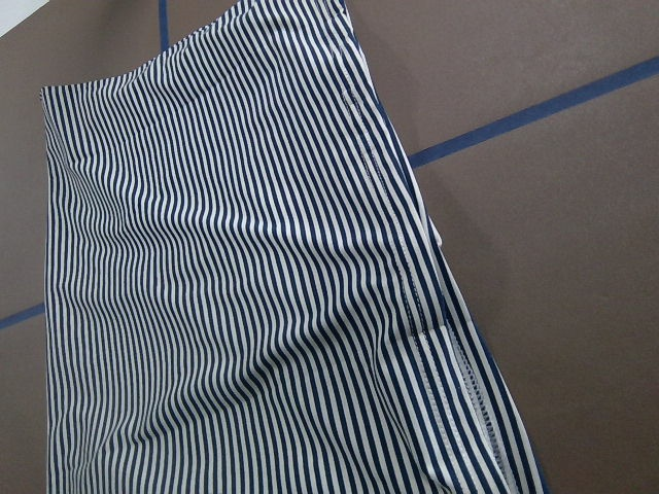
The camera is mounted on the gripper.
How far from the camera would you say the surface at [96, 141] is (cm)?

45.4

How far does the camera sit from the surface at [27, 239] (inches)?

18.1

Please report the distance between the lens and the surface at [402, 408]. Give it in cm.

25.1

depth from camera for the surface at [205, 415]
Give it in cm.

31.6

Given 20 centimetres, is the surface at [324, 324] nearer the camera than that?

no

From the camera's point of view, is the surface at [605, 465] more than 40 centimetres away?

no

